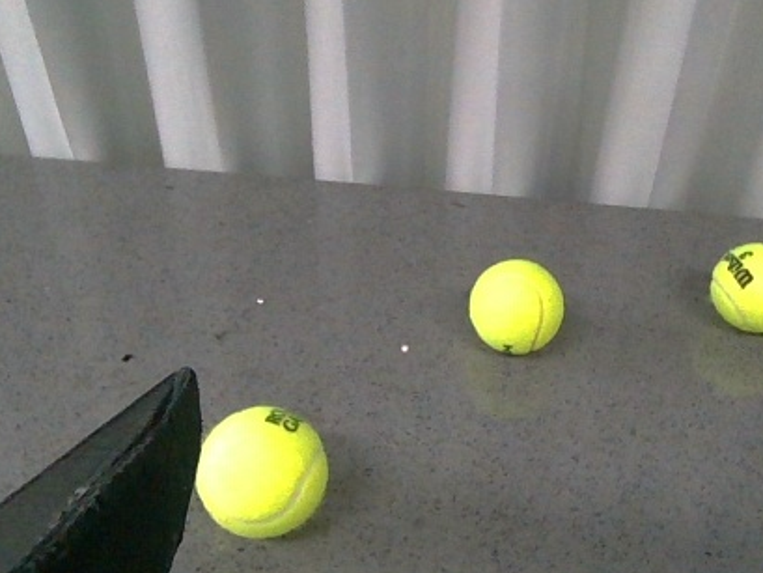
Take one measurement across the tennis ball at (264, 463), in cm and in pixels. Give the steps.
Physical span: about 6.6 cm
Opposite edges: (250, 539), (276, 407)
Apparent span = sqrt((276 - 250)^2 + (539 - 407)^2) = 135 px
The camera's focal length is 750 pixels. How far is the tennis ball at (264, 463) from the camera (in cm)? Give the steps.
Distance from the camera = focal length * physical span / apparent span = 750 * 6.6 / 135 = 36.7 cm
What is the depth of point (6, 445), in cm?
43.5
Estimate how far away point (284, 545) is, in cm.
38.9
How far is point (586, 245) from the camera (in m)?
0.676
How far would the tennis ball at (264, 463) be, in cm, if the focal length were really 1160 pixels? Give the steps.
Distance from the camera = focal length * physical span / apparent span = 1160 * 6.6 / 135 = 56.7 cm
